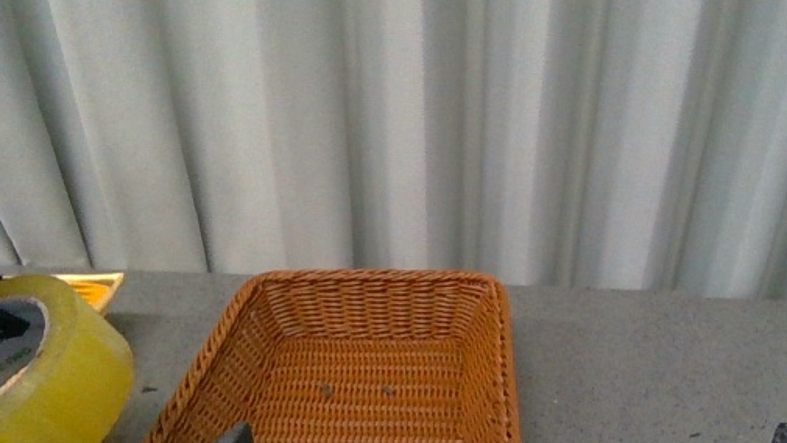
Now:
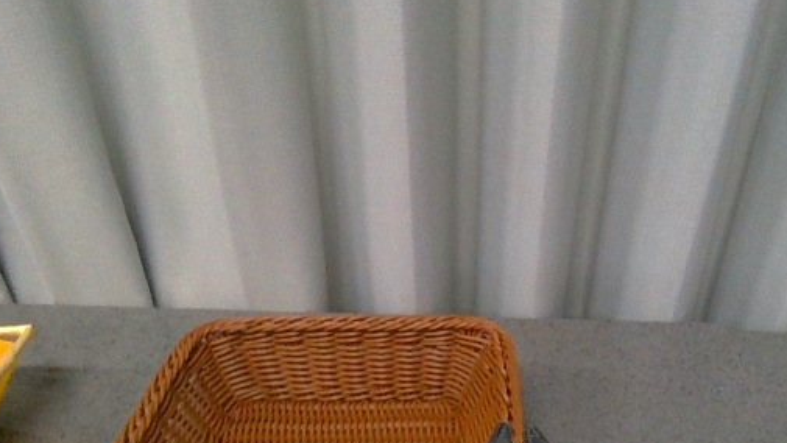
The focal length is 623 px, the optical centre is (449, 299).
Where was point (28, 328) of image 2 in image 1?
[121, 276]
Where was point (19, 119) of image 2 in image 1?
[116, 112]
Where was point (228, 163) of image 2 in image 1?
[279, 149]
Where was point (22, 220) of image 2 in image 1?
[108, 196]
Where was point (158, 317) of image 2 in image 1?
[213, 280]
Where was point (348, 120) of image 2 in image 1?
[376, 117]
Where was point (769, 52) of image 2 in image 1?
[714, 66]
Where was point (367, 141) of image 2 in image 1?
[391, 134]
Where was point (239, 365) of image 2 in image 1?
[286, 308]
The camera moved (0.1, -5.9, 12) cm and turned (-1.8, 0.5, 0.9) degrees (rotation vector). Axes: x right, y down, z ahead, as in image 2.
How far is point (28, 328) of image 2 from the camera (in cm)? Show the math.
Match in image 1: (121, 276)
Lens distortion: small
Without the rotation = (121, 276) rotated by (1.8, -0.5, -0.9) degrees = (113, 261)
Disparity in x = 113 − 28 = 85 px
Pixels from centre = 113 − 449 = -336 px
Depth = (focal length × move right − pixels from centre × move ahead) / disparity = (623 × 0.1 − (-336) × 12) / 85 = (62.3 − (-4032)) / 85 = 4094.3 / 85 = 48.2 cm
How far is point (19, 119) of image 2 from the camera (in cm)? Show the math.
Match in image 1: (116, 112)
Lens distortion: small
Without the rotation = (116, 112) rotated by (1.8, -0.5, -0.9) degrees = (103, 95)
Disparity in x = 103 − 19 = 84 px
Pixels from centre = 103 − 449 = -346 px
Depth = (focal length × move right − pixels from centre × move ahead) / disparity = (623 × 0.1 − (-346) × 12) / 84 = (62.3 − (-4152)) / 84 = 4214.3 / 84 = 50.2 cm
